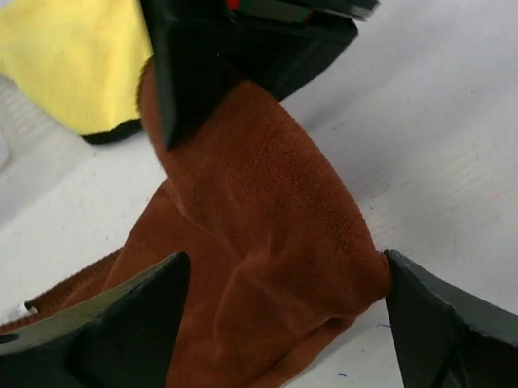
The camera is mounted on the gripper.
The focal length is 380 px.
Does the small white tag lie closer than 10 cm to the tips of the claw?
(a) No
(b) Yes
(a) No
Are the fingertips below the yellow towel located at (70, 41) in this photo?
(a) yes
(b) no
(a) yes
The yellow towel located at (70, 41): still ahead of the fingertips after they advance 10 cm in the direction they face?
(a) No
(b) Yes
(b) Yes
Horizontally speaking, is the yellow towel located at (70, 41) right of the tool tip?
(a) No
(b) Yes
(a) No
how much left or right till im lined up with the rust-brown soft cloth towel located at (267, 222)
0.8 cm to the left
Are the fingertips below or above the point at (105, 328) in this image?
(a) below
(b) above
(b) above
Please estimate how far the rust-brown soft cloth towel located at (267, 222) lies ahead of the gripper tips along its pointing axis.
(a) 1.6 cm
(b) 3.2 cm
(a) 1.6 cm
